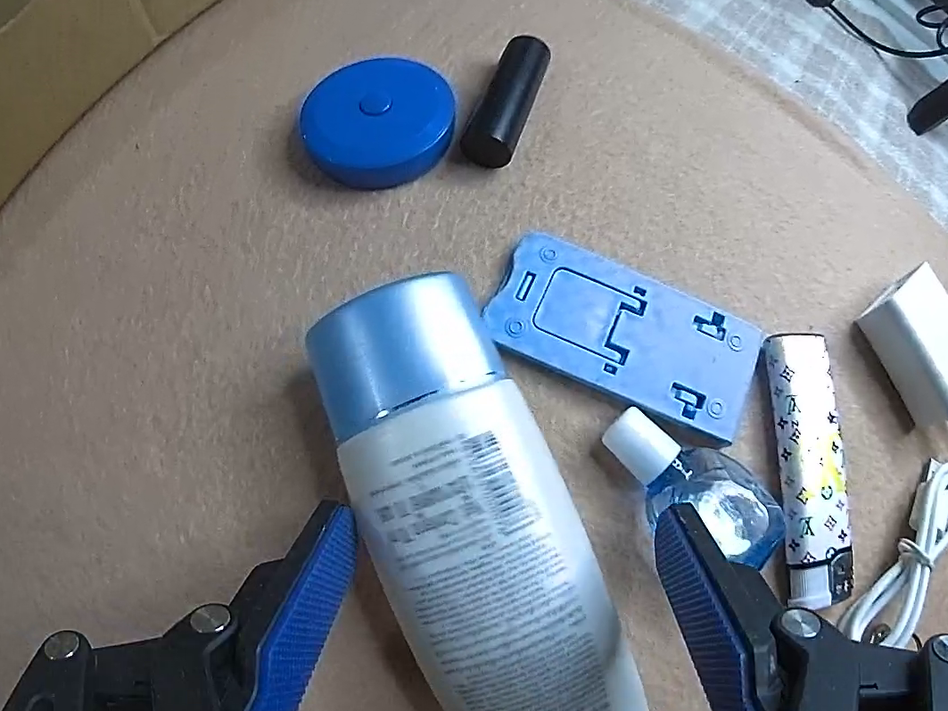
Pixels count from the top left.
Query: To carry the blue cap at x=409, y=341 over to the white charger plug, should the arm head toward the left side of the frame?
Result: no
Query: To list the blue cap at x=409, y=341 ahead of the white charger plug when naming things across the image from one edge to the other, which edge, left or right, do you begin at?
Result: left
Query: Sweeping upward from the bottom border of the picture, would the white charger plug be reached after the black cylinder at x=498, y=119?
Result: no
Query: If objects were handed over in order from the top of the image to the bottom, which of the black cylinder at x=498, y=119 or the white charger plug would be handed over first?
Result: the black cylinder
